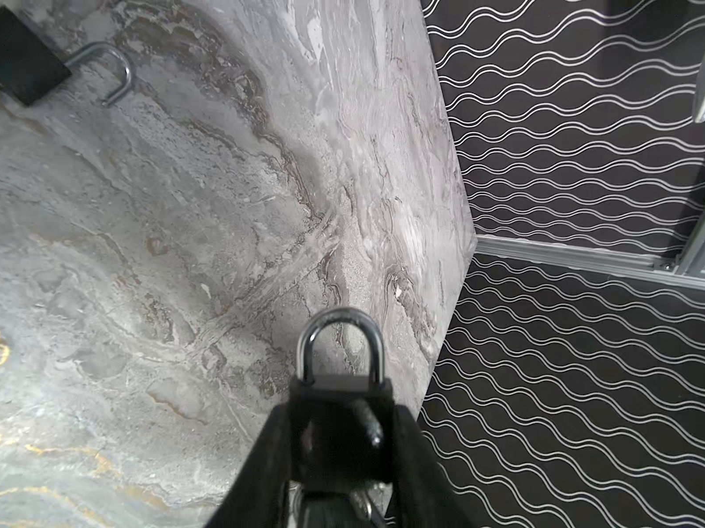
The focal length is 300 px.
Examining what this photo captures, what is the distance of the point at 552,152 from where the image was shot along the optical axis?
0.56 metres

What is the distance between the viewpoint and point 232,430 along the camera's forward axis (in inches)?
11.30

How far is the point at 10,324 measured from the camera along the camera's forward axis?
0.514ft

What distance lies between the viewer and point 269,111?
25.4 cm

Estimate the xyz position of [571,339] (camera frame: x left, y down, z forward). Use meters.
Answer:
(-0.473, 0.149, 0.666)

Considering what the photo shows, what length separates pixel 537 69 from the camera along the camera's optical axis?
18.20 inches

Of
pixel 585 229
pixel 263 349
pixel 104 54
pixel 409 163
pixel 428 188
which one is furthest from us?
pixel 585 229

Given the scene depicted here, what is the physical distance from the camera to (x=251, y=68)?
0.768 feet

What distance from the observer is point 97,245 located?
179 millimetres

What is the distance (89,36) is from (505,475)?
0.80 meters

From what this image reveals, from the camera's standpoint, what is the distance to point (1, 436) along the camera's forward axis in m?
0.16

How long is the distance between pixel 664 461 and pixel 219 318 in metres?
0.72

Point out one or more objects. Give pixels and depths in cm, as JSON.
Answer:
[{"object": "black padlock", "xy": [339, 434], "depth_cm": 7.9}]

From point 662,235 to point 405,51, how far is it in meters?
0.62

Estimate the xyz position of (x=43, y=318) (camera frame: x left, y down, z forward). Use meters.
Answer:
(0.178, 0.029, 0.167)

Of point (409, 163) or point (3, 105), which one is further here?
point (409, 163)

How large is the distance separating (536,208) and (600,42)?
1.115ft

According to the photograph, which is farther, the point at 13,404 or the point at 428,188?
the point at 428,188
